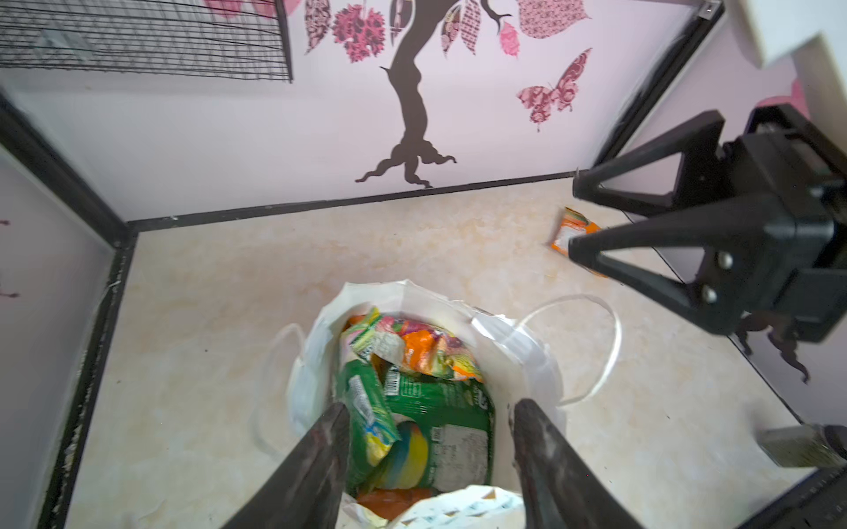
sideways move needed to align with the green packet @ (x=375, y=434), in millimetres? 46mm to the left
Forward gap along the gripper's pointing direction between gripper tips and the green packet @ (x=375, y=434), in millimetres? 106mm
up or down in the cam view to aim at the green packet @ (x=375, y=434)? down
